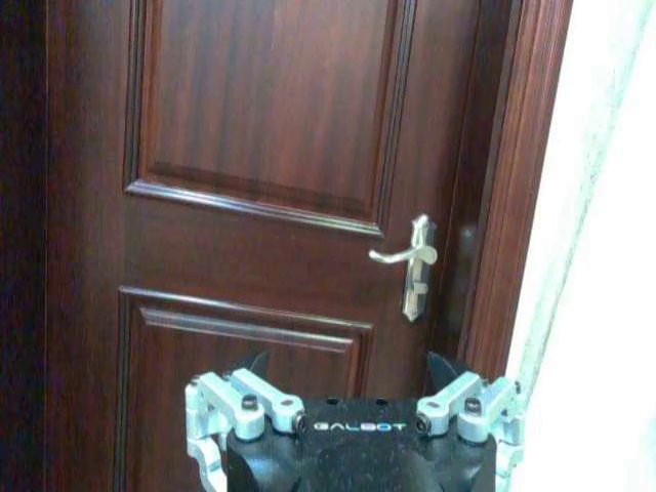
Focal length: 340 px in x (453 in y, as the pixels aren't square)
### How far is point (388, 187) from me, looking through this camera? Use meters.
Roughly 0.608 meters.

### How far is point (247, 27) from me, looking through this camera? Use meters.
Roughly 0.558 meters.

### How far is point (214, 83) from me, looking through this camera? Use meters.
Roughly 0.566 meters.

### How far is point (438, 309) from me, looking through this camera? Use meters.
Roughly 0.632 meters.

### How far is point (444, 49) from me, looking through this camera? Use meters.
Roughly 0.582 meters.

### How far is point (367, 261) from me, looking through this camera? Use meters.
Roughly 0.620 meters.

